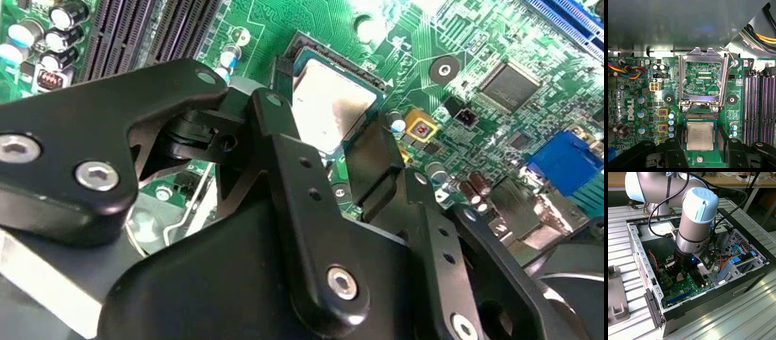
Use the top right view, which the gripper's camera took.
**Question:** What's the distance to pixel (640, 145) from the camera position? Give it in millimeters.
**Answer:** 101 millimeters

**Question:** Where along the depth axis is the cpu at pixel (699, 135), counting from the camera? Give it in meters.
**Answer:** 0.154 meters

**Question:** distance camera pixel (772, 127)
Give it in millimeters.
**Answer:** 158 millimeters

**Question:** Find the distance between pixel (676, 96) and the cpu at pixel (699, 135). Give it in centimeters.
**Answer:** 5.2 centimeters

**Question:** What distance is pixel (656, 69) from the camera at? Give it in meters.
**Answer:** 0.155 meters

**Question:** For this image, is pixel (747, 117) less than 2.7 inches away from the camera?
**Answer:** no

